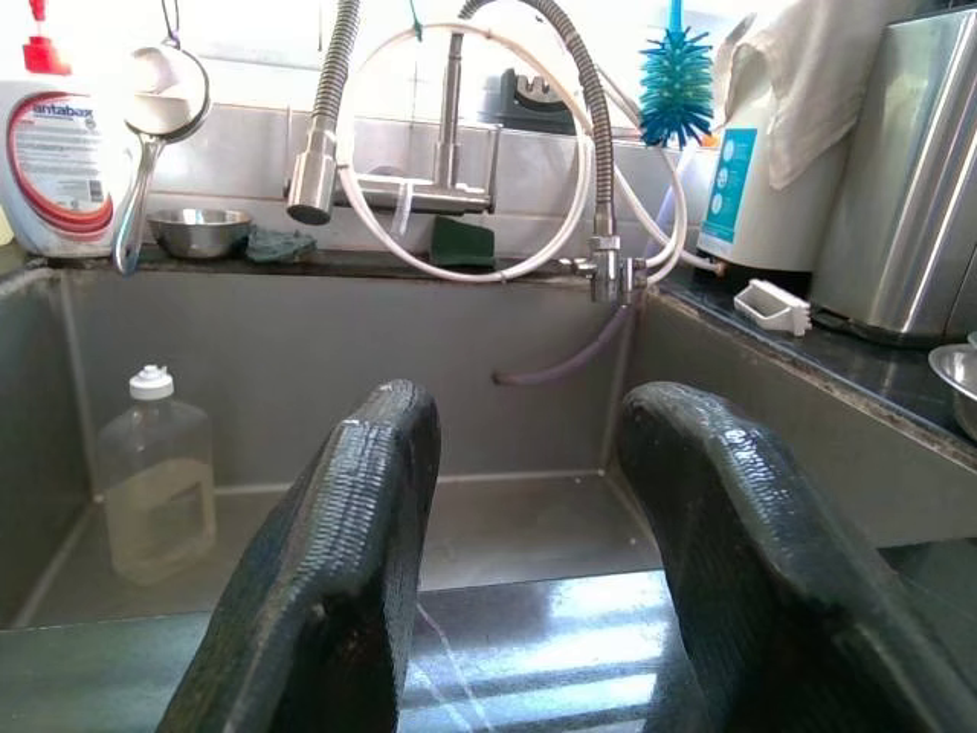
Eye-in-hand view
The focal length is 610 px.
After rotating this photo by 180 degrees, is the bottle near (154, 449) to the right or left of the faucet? right
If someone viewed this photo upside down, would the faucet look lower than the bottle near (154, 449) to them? yes
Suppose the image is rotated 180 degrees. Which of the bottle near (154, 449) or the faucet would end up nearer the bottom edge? the faucet
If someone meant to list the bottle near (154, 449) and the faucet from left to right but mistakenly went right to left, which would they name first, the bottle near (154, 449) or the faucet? the faucet
